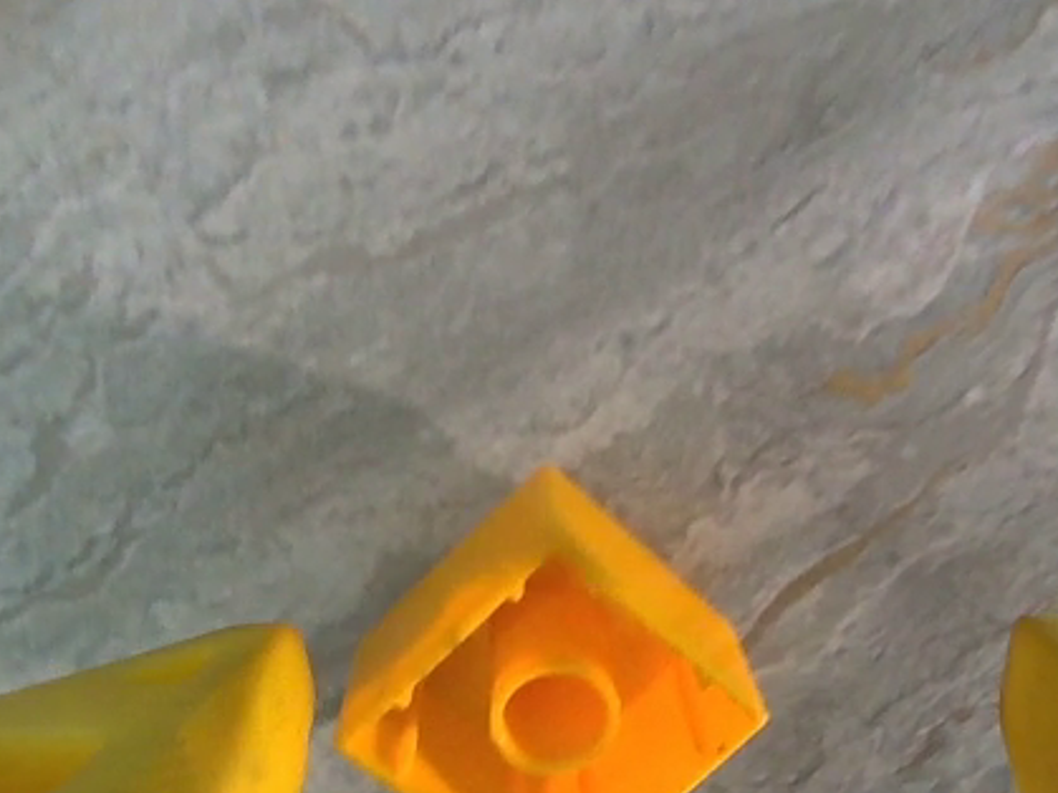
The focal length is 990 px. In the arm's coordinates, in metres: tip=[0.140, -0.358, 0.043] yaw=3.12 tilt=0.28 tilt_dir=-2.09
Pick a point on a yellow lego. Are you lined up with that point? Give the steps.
Yellow lego: at (551, 710)
Spot straight below the gripper: (637, 620)
Offset right in the image ≈ -0.009 m
Offset up in the image ≈ -0.010 m
Image right, in the arm's axes = (cos(yaw), sin(yaw)) = (cos(3.12), sin(3.12)) = (-1.000, 0.022)
Image up, in the arm's axes = (-sin(yaw), cos(yaw)) = (-0.022, -1.000)
Move = offset right × image right + offset up × image up = -0.009 × (-1.000, 0.022) + (-0.010) × (-0.022, -1.000) = (0.009, 0.010) m
Goal = tip + move = (0.140, -0.358) + (0.009, 0.010) = (0.149, -0.348) m
Length of the move = √(0.009² + 0.010²) = 0.013 m
Lined up (within 0.02 m)? 0.013 < 0.02, so yes
